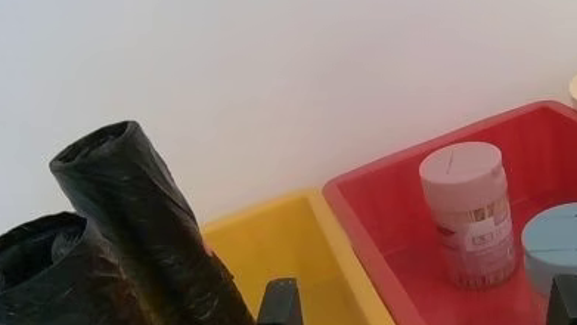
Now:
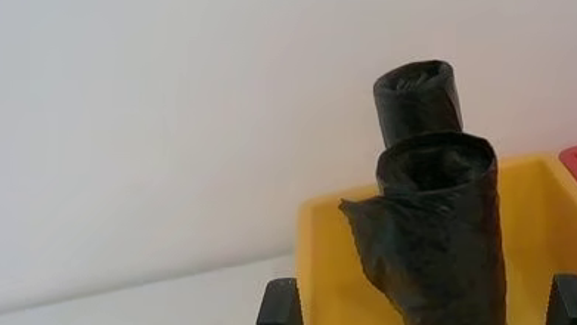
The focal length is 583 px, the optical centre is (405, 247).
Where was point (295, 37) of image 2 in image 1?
[12, 110]
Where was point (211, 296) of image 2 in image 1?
out of view
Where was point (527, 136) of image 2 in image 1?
[300, 172]
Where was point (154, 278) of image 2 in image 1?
out of view
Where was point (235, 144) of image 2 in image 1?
out of view
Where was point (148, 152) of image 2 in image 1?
out of view
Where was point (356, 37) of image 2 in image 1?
[83, 101]
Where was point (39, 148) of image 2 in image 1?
out of view
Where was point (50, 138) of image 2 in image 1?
out of view
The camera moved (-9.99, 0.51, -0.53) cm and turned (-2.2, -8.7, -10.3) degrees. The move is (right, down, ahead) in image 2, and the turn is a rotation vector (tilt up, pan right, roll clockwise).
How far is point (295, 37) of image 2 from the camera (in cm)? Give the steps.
Match in image 1: (12, 110)
Lens distortion: too large to triangulate
Depth by eye ~ 41.5 cm
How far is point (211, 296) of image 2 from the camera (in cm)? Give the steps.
Match in image 1: out of view, so can't triangulate
Depth by eye ~ 49.4 cm
